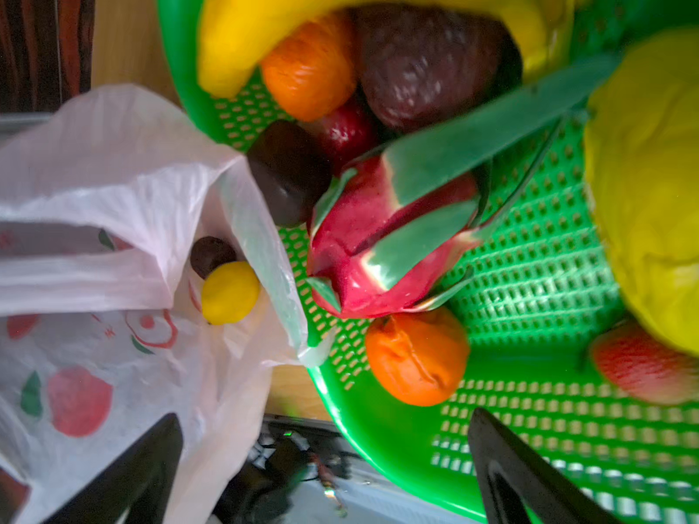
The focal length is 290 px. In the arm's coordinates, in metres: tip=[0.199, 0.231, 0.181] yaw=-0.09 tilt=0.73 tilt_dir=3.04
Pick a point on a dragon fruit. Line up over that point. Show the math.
Dragon fruit: pixel (372, 244)
Going straight down, the gripper lands at: (450, 280)
Error right in the picture ≈ -0.029 m
Error up in the picture ≈ 0.026 m
Picture right, in the arm's axes = (cos(yaw), sin(yaw)) = (cos(-0.09), sin(-0.09)) = (0.996, -0.090)
Picture up, in the arm's axes = (-sin(yaw), cos(yaw)) = (0.090, 0.996)
Move = error right · picture right + error up · picture up = -0.029 · (0.996, -0.090) + 0.026 · (0.090, 0.996) = (-0.027, 0.029) m
Target = tip + move = (0.199, 0.231) + (-0.027, 0.029) = (0.172, 0.260) m
Length of the move = √((-0.027)² + 0.029²) = 0.040 m
Lined up to begin with (within 0.02 m)? 0.040 ≥ 0.02, so no
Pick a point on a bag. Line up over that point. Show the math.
Bag: pixel (75, 203)
Going straight down, the gripper lands at: (450, 280)
Error right in the picture ≈ -0.127 m
Error up in the picture ≈ 0.049 m
Picture right, in the arm's axes = (cos(yaw), sin(yaw)) = (cos(-0.09), sin(-0.09)) = (0.996, -0.090)
Picture up, in the arm's axes = (-sin(yaw), cos(yaw)) = (0.090, 0.996)
Move = error right · picture right + error up · picture up = -0.127 · (0.996, -0.090) + 0.049 · (0.090, 0.996) = (-0.122, 0.060) m
Target = tip + move = (0.199, 0.231) + (-0.122, 0.060) = (0.077, 0.291) m
Length of the move = √((-0.122)² + 0.060²) = 0.136 m
Lined up to begin with (within 0.02 m)? 0.136 ≥ 0.02, so no
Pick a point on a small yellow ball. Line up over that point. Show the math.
Small yellow ball: pixel (231, 292)
Going straight down, the gripper lands at: (450, 280)
Error right in the picture ≈ -0.269 m
Error up in the picture ≈ -0.125 m
Picture right, in the arm's axes = (cos(yaw), sin(yaw)) = (cos(-0.09), sin(-0.09)) = (0.996, -0.090)
Picture up, in the arm's axes = (-sin(yaw), cos(yaw)) = (0.090, 0.996)
Move = error right · picture right + error up · picture up = -0.269 · (0.996, -0.090) + (-0.125) · (0.090, 0.996) = (-0.279, -0.100) m
Target = tip + move = (0.199, 0.231) + (-0.279, -0.100) = (-0.080, 0.131) m
Length of the move = √((-0.279)² + (-0.100)²) = 0.296 m
Lined up to begin with (within 0.02 m)? 0.296 ≥ 0.02, so no
